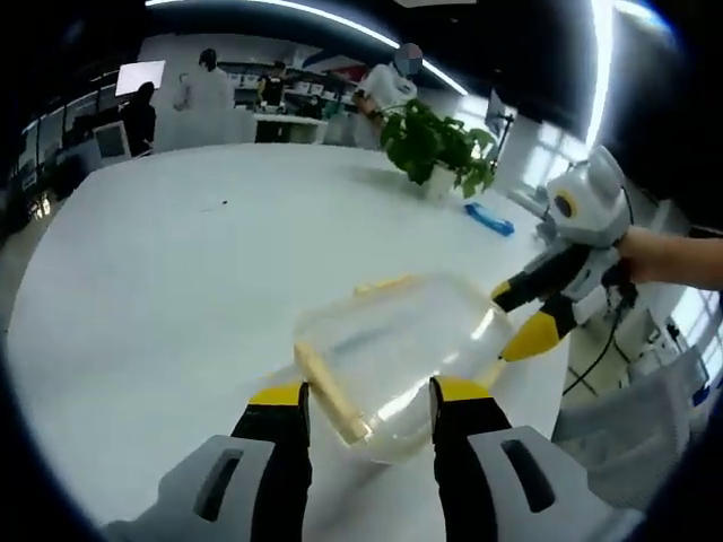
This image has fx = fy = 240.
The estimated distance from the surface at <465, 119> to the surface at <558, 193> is 5755 mm.
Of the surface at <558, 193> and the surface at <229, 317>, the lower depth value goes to the surface at <558, 193>.
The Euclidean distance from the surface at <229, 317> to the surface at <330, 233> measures 218 mm.
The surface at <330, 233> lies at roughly 378 mm from the camera.
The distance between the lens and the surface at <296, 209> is 415 mm.
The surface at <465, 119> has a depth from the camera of 4336 mm.
